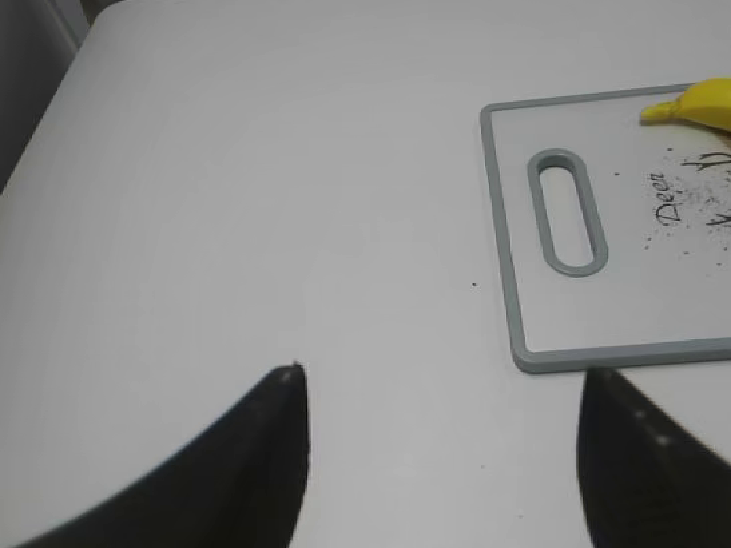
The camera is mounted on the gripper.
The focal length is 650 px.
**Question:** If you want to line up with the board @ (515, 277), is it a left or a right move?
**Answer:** Right.

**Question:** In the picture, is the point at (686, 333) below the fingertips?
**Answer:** No.

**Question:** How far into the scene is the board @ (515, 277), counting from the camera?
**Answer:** 40.7 cm.

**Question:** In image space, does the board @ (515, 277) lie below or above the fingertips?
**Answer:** Above.

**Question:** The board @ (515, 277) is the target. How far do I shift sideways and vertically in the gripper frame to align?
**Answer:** Right by 4.8 cm, down by 9.0 cm.

